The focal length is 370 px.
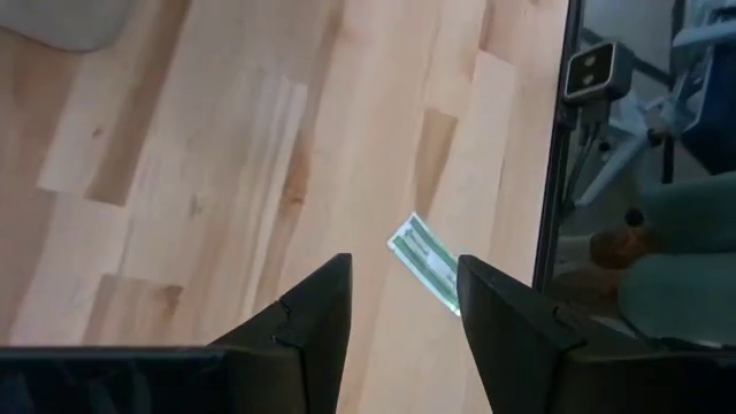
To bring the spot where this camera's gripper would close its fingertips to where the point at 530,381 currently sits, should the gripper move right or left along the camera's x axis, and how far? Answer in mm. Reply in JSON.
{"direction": "right", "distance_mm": 19}

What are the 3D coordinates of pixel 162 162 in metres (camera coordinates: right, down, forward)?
(-0.129, -0.029, 0.230)

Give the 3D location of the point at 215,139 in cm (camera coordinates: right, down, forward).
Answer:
(-10.1, -4.6, 24.3)

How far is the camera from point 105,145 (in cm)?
22.0

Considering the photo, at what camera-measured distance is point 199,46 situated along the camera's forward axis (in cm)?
24.3

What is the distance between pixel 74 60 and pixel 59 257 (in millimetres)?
115

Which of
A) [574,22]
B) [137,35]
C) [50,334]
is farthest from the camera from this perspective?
[574,22]

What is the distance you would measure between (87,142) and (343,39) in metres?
0.182

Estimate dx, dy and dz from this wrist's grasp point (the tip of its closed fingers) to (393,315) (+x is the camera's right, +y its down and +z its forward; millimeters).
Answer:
(7, 60, 169)

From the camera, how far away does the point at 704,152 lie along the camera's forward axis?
1005 mm

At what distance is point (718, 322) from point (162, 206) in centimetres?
73.1

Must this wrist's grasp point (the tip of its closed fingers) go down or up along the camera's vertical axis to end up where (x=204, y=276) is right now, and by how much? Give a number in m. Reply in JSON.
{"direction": "down", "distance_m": 0.023}

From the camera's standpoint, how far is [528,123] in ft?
1.117

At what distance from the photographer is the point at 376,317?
0.897ft

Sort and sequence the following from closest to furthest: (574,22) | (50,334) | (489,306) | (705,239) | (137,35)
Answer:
(489,306), (50,334), (137,35), (574,22), (705,239)

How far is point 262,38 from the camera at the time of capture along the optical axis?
0.259 metres

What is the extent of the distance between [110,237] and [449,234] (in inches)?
9.13

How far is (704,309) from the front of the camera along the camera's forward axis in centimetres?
56.0

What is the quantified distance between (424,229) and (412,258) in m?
0.025

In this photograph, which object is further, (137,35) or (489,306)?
(137,35)

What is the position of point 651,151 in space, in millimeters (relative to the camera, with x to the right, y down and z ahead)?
(1014, -212, 1331)

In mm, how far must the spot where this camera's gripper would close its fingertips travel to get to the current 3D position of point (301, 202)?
163

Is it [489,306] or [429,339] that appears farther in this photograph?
[429,339]

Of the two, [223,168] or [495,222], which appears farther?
[495,222]

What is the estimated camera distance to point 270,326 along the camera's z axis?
64mm

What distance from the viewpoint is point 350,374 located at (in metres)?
0.263

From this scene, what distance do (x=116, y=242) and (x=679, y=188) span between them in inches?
37.87
